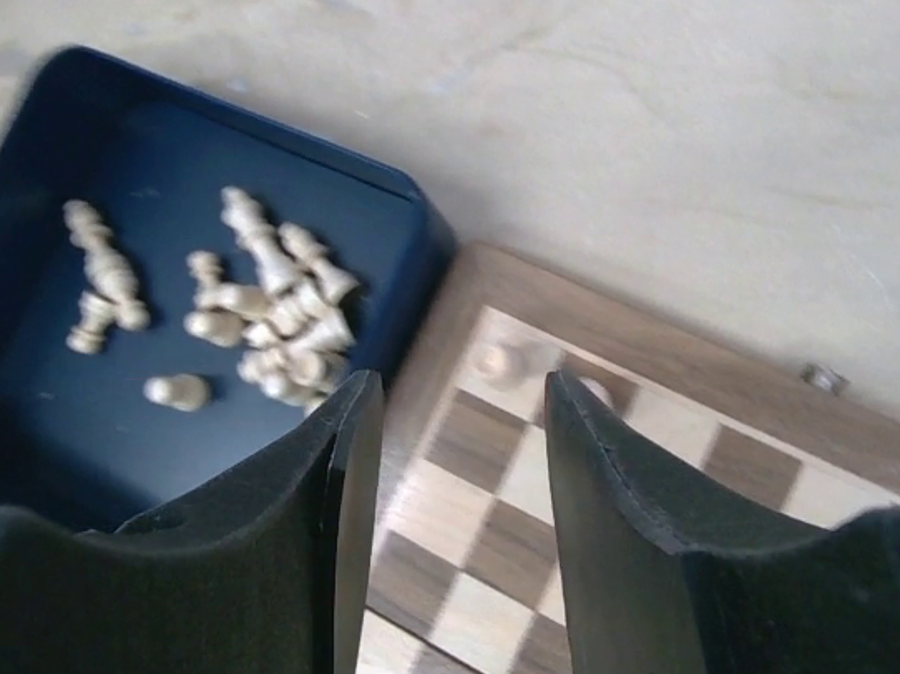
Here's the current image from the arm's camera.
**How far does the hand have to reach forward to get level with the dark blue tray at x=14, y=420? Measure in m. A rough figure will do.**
approximately 0.09 m

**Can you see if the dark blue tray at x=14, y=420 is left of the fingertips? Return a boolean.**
true

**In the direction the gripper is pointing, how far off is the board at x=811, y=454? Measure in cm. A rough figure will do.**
approximately 4 cm

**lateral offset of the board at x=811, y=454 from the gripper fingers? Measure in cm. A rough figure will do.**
12 cm right

